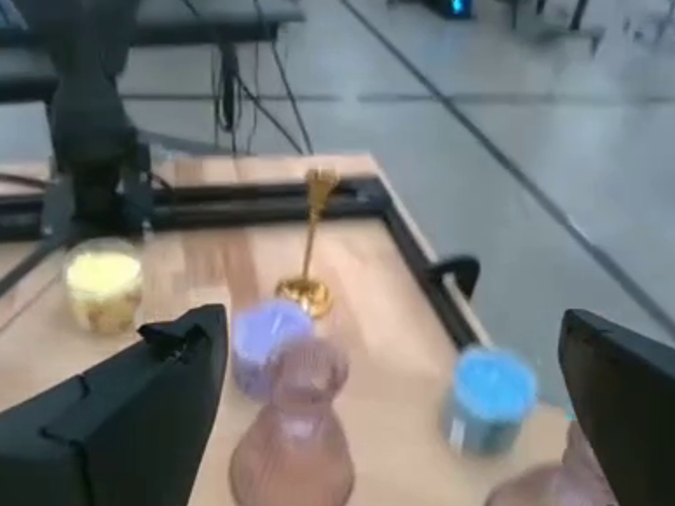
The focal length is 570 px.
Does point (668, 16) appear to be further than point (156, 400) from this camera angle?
Yes

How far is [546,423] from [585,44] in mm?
5128

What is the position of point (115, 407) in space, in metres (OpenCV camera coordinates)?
(-0.026, 0.018, 0.066)

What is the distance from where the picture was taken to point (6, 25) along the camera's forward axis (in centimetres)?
90.9

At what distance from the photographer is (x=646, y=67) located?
4.45 metres

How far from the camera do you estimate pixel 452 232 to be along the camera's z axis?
91.26 inches

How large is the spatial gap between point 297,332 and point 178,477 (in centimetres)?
26.2

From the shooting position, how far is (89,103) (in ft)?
1.95

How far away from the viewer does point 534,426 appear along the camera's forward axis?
36.1 cm

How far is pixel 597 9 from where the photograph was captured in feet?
16.66

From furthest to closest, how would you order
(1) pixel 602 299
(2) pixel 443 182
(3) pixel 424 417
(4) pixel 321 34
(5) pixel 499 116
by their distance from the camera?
(4) pixel 321 34 > (5) pixel 499 116 > (2) pixel 443 182 > (1) pixel 602 299 > (3) pixel 424 417

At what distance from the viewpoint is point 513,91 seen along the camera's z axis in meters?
3.65

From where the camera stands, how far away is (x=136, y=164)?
2.327ft

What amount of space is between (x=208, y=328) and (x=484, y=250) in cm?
223.7

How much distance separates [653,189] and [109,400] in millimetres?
3251

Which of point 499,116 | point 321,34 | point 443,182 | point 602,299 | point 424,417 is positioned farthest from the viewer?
point 321,34

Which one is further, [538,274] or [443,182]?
[443,182]

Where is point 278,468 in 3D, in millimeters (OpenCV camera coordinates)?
(-30, 108, 287)

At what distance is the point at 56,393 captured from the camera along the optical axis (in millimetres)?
70

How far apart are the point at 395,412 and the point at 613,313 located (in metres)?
1.95

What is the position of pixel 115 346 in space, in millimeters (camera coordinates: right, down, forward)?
(-144, 61, 370)

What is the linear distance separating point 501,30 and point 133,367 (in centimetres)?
524.0

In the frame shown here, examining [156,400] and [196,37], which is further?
[196,37]
